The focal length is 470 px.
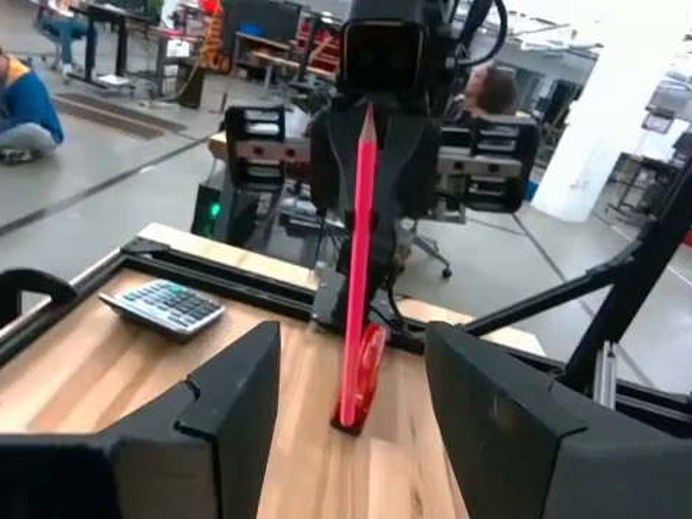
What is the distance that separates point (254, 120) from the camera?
297mm

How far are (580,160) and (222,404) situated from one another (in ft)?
18.54

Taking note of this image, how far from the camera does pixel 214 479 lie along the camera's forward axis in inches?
2.27

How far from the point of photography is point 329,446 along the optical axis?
1.668 ft

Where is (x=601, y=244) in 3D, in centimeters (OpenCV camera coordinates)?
(275.4, -16.3, 518.4)

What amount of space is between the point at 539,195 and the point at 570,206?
1.123 feet

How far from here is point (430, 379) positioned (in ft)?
0.34

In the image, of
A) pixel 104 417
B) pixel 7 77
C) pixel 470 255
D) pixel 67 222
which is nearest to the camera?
pixel 104 417

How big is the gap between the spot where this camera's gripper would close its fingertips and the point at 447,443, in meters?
0.03

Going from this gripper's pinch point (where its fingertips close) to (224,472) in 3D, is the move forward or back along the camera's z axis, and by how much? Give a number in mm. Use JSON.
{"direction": "back", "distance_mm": 48}

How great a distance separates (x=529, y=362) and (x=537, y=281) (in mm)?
3218

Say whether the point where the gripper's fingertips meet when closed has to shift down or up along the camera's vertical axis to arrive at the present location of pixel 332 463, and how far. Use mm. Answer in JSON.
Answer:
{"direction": "down", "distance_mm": 195}

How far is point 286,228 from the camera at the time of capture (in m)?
2.90

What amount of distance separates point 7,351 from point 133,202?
2925 mm

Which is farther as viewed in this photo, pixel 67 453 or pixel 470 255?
pixel 470 255

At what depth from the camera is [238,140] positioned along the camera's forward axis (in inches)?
11.79

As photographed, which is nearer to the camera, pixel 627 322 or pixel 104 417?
pixel 104 417

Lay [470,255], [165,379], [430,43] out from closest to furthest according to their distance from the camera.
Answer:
1. [430,43]
2. [165,379]
3. [470,255]

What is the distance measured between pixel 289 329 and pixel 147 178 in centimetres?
339.4

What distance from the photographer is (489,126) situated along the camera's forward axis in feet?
0.93

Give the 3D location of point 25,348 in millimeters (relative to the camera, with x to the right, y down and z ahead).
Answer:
(-362, 100, 501)

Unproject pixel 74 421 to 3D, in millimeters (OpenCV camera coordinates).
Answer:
(-266, 159, 437)

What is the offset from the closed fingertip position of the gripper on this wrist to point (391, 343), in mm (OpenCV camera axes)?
(66, 111, 621)

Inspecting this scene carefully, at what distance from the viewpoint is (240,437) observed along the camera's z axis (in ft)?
0.23

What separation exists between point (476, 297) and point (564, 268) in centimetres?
136.0

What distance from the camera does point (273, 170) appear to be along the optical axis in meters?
0.32
